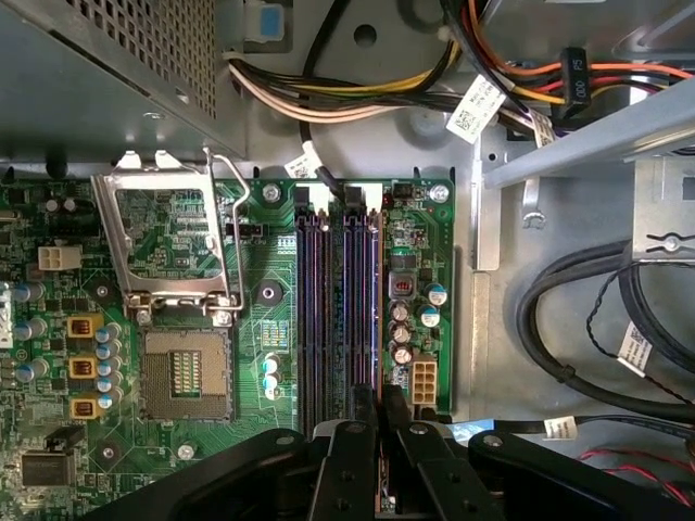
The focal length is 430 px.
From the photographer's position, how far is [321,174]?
0.595 ft

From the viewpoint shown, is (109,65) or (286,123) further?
(286,123)

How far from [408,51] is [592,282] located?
0.14 m

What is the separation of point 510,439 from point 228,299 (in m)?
0.12

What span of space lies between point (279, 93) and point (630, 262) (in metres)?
0.16

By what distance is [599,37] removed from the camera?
0.505ft

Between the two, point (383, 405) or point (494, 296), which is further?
point (494, 296)

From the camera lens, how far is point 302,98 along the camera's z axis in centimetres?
18.4

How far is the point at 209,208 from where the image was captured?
6.56 inches

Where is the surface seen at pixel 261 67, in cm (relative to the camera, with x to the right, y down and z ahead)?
(-3.9, -8.9, 19.2)

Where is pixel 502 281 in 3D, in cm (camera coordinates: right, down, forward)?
(7.3, 0.8, 20.3)

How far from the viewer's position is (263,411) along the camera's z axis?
19.4cm

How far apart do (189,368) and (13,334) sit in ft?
0.27

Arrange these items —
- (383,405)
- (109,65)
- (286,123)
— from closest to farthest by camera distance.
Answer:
1. (109,65)
2. (383,405)
3. (286,123)

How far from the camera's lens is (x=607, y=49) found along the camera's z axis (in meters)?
0.16

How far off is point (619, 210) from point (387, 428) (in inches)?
5.96

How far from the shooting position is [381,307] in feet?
0.59

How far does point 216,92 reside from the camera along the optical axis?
0.15 meters

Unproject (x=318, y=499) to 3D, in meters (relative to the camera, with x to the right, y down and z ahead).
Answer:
(-0.005, 0.043, 0.078)

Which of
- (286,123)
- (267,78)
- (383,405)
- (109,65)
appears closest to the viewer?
(109,65)

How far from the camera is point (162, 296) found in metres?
0.18

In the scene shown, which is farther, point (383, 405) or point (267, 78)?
point (267, 78)
